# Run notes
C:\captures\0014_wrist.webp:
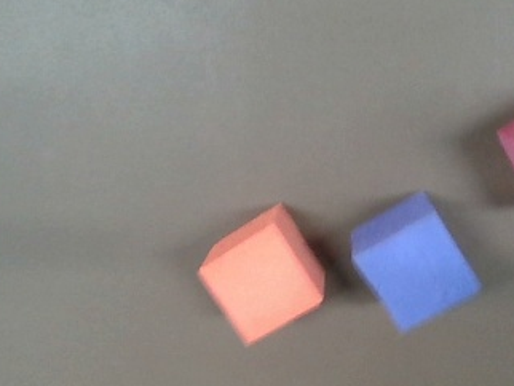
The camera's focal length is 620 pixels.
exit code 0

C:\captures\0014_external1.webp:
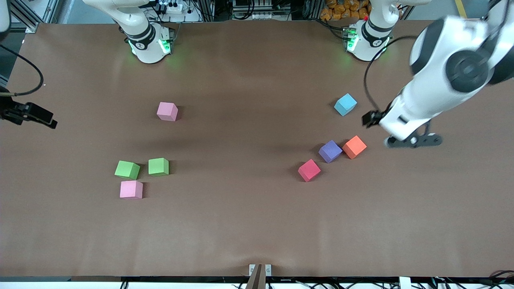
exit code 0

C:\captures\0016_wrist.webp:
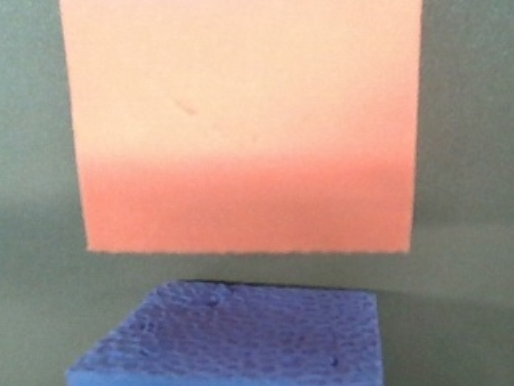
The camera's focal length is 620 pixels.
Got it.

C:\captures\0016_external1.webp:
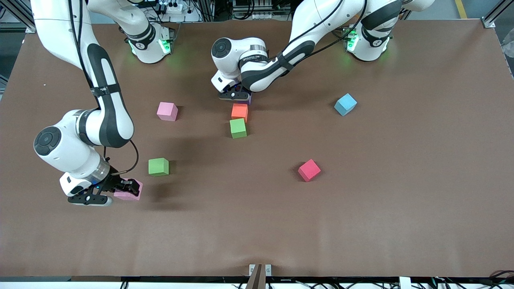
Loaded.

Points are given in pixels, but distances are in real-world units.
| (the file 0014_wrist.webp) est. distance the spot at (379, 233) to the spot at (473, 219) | 0.081 m |
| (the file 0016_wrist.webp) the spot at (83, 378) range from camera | 0.111 m |
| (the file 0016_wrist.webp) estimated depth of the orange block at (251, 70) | 0.104 m |
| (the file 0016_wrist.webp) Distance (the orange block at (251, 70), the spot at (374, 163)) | 0.025 m |
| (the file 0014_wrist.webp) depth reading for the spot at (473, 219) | 0.440 m |
